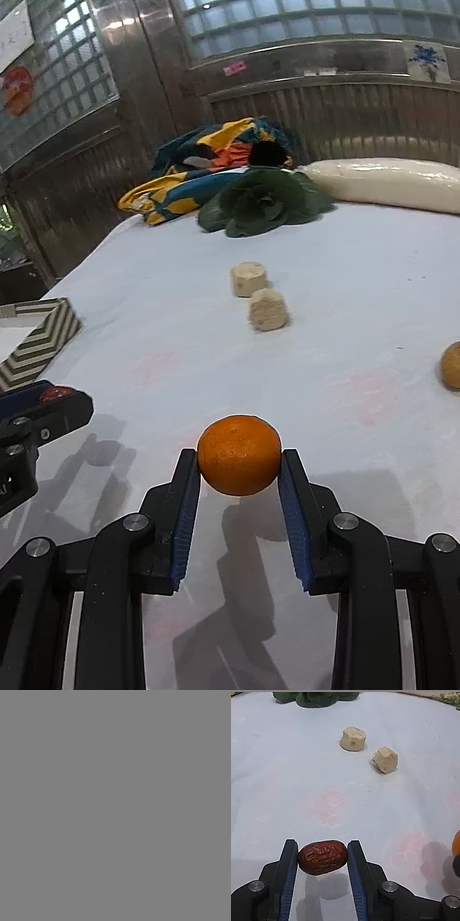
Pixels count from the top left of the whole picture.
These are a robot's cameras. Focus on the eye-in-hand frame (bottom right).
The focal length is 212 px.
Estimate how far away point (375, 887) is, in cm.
8.1
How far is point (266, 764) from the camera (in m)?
0.25
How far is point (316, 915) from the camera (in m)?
0.14
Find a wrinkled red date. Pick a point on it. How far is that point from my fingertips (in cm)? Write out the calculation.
Where the fingertips would meet: at (320, 852), depth ≈ 13.1 cm
Wrinkled red date: at (322, 858), depth ≈ 11.0 cm
Ahead = object depth − fingertip depth = 11.0 − 13.1 = -2.1 cm
Right of the fingertips ≈ 0.1 cm
Down from the fingertips ≈ -0.2 cm
Total distance = √(ahead² + right² + down²) = √((-2.1)² + 0.1² + (-0.2)²) = 2.1 cm
